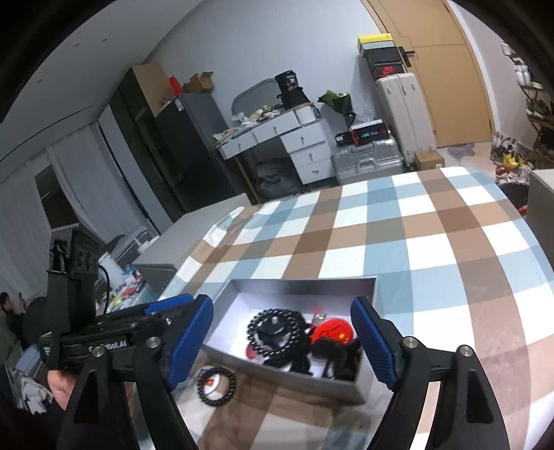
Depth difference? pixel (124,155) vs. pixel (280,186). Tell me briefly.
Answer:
About 31 centimetres.
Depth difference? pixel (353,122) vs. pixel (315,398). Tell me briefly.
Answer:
About 140 centimetres.
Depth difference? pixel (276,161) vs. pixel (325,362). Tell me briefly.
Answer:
About 181 centimetres.
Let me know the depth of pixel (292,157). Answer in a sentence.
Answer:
The depth is 166 centimetres.
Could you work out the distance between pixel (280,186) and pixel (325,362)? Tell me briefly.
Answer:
Best guess: 185 centimetres.
